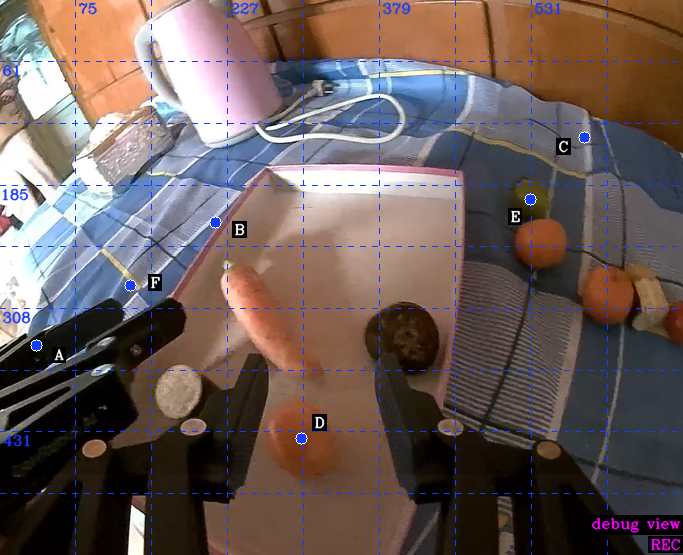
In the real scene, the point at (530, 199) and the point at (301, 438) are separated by 0.239 metres, point to point.
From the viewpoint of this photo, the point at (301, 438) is 0.143 metres away.
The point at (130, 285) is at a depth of 0.294 metres.
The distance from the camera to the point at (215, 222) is 0.331 metres.
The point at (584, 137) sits 0.284 metres from the camera.
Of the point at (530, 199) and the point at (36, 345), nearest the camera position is the point at (36, 345).
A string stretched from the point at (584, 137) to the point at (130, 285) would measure 0.512 metres.
